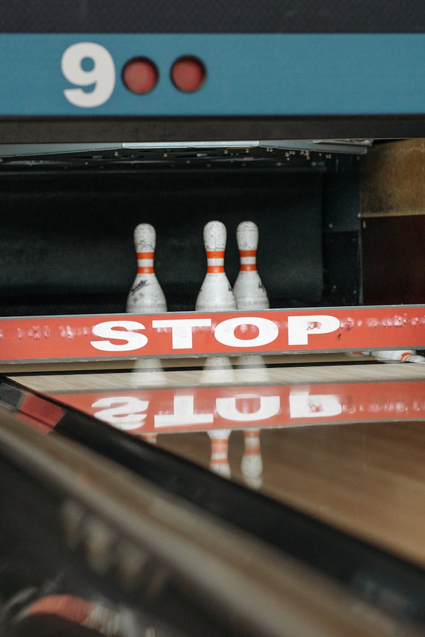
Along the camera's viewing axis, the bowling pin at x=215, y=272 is 12 ft out.
